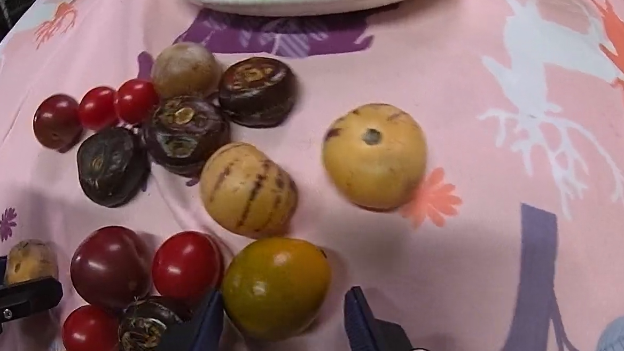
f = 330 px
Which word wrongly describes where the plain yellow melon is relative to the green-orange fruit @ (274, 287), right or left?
left

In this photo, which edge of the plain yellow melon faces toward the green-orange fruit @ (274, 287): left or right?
left

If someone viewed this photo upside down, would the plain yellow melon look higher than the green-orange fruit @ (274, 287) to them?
no

